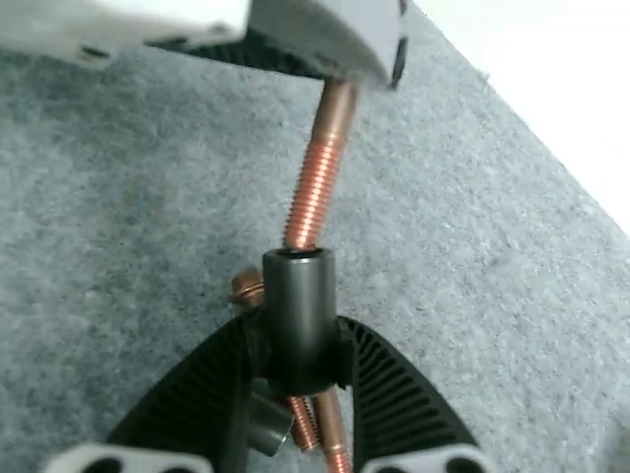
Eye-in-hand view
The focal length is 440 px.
Check whether the sleeve at x=299, y=306 lies at a greater depth than the spot at x=505, y=129.
A. No
B. Yes
Answer:
A.
At what distance from the camera does the spot at x=502, y=140 appear?
A. 15.0 inches
B. 10.2 inches
C. 22.1 inches
Answer:
A.
Which sits in front relative to the camera, the spot at x=473, y=290 or the spot at x=282, y=375?
A. the spot at x=473, y=290
B. the spot at x=282, y=375
Answer:
B.
Looking at this photo, what's the depth of the spot at x=21, y=158?
A. 15.5 inches
B. 7.0 inches
Answer:
B.
In this image, is the spot at x=474, y=89 over 21 inches away from the camera?
A. No
B. Yes
Answer:
A.
Depth to the spot at x=5, y=334, please.
A. 3.8 inches
B. 5.7 inches
Answer:
B.
